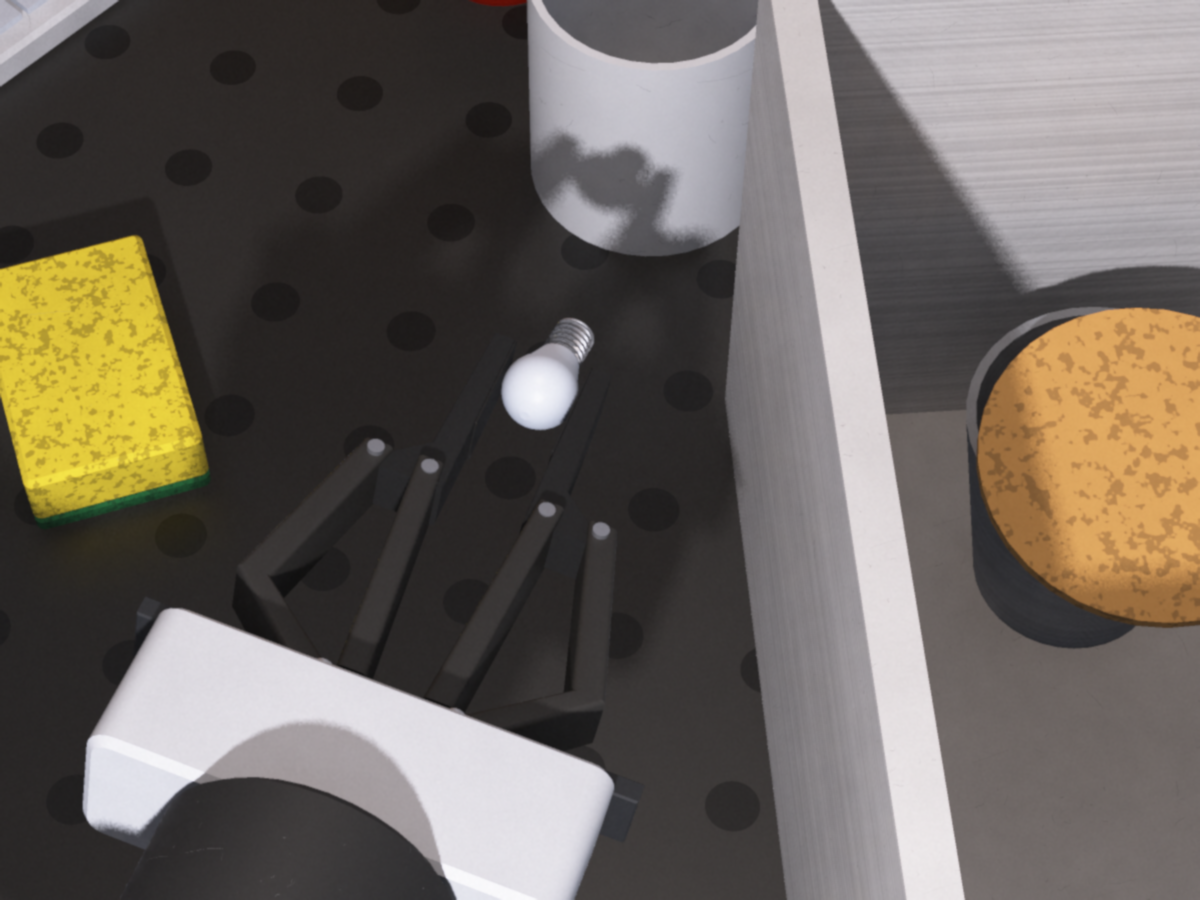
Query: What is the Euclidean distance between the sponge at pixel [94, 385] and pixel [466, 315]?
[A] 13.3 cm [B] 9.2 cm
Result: [A]
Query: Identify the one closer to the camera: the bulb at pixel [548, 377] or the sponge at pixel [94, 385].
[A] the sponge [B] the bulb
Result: [B]
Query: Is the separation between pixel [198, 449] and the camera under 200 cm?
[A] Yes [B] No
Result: [A]
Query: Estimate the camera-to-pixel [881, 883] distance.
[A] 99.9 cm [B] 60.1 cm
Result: [B]
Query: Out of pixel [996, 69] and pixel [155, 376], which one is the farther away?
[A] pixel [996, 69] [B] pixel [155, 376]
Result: [B]
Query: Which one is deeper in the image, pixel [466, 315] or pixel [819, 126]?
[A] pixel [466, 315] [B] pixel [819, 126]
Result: [A]
